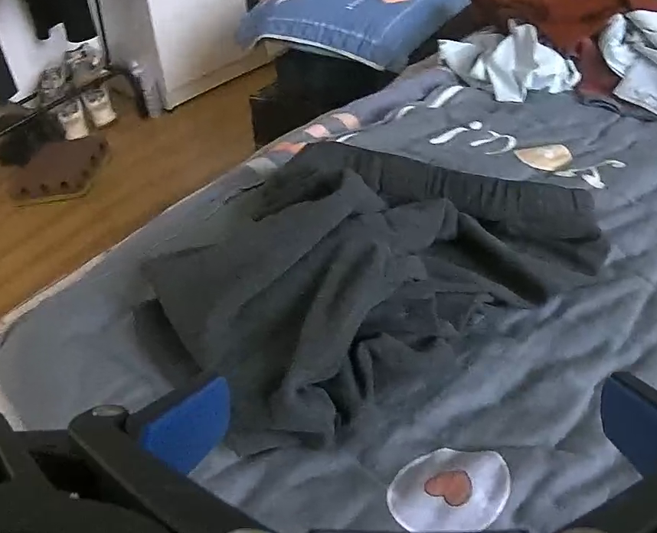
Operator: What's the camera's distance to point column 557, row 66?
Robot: 658 mm from the camera.
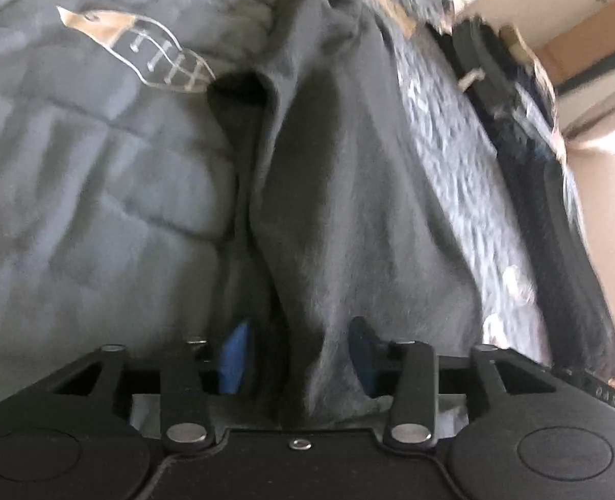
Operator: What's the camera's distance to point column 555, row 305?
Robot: 542 mm from the camera.
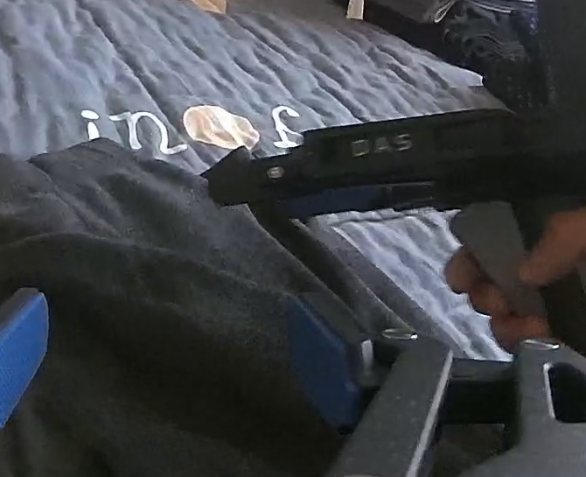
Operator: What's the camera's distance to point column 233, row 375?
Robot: 215 mm from the camera.
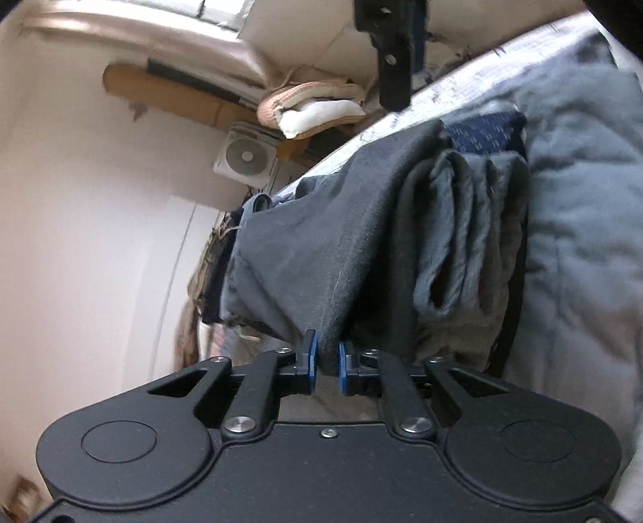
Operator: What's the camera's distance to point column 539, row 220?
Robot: 193 mm from the camera.
